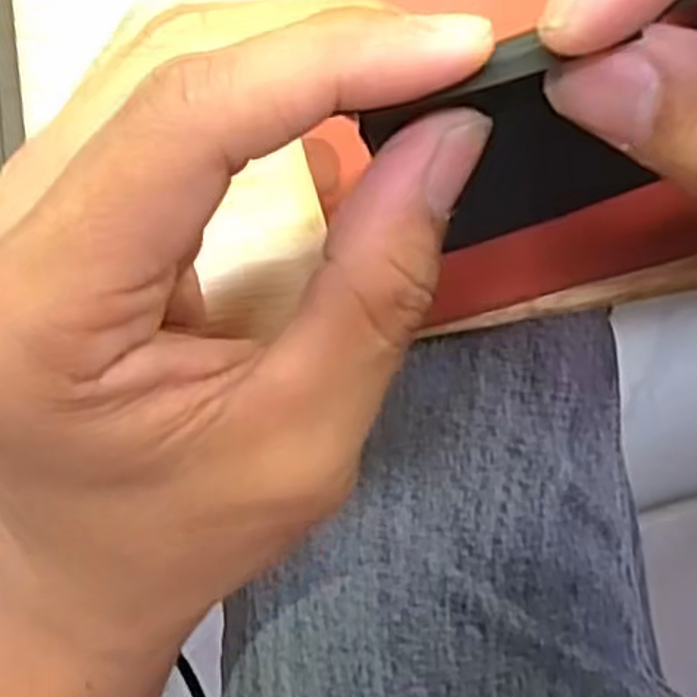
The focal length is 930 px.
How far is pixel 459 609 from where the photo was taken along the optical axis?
0.299 meters

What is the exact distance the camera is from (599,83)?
140 mm

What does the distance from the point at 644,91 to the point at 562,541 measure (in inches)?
8.04

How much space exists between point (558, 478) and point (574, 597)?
50mm

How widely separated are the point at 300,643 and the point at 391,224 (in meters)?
0.203

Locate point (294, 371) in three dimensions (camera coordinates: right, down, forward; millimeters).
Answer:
(-8, 3, 146)

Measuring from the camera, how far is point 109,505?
0.487 ft

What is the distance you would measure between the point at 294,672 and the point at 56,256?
8.97 inches

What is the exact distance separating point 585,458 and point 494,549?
4.5cm

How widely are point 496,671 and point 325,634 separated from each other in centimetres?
5.6

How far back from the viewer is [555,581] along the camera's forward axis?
315mm

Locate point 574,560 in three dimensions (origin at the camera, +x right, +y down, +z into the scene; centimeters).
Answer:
(7.5, 6.9, 31.9)

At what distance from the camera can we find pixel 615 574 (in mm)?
344

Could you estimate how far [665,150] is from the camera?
139 millimetres

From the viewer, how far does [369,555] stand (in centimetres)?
29.4

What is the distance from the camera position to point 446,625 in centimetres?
30.1

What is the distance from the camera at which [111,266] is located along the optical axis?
12.3 centimetres

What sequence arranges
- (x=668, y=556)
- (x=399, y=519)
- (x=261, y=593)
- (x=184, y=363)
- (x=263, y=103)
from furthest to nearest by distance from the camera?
(x=668, y=556) → (x=261, y=593) → (x=399, y=519) → (x=184, y=363) → (x=263, y=103)

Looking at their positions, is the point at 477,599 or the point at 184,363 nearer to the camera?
the point at 184,363

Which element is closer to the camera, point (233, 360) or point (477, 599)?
point (233, 360)

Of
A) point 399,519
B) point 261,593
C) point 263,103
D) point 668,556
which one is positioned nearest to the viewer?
point 263,103

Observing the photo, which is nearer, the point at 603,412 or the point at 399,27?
the point at 399,27

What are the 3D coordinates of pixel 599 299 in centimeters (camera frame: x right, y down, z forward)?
(5.6, -1.2, 20.9)
